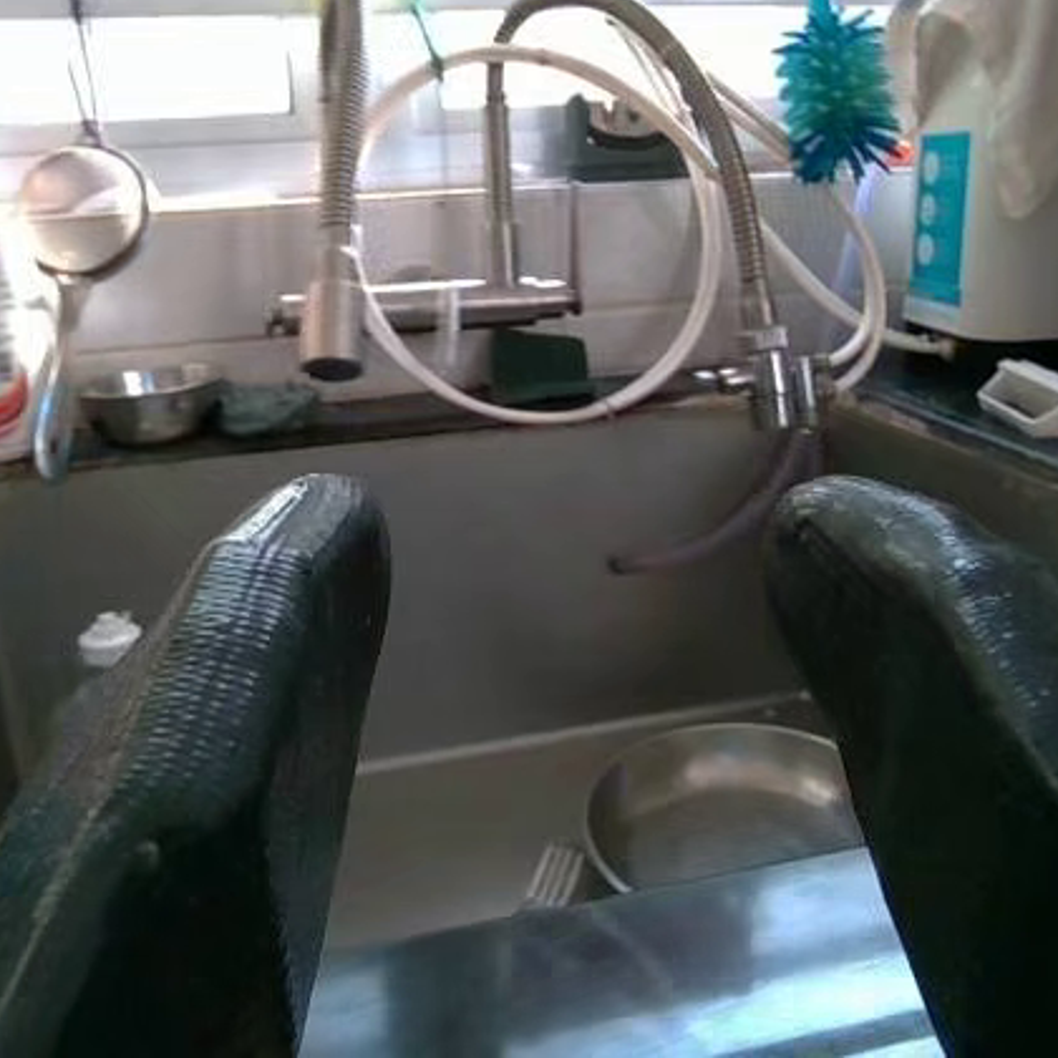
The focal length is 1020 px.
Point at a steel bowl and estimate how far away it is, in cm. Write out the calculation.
Location: (162, 404)
Opposite edges: (88, 414), (218, 398)
Span in pixels = sqrt((218 - 88)^2 + (414 - 398)^2) = 131 px
Actual span ≈ 7.0 cm
Distance from the camera = focal length * actual span / span in pixels = 1020 * 7.0 / 131 = 54.5 cm
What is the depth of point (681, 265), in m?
0.67
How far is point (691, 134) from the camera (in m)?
0.58
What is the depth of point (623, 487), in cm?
62.7
